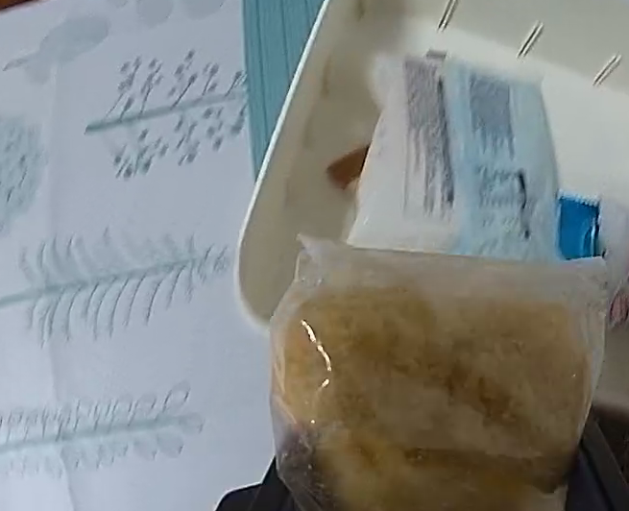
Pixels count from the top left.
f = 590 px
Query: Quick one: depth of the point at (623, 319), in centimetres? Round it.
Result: about 29 centimetres
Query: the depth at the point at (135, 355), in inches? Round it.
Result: about 13 inches
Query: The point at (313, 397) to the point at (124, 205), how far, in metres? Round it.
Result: about 0.28 metres
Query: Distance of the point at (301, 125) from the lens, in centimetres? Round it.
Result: about 32 centimetres
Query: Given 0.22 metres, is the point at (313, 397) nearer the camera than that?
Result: yep
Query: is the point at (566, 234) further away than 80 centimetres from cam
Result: nope
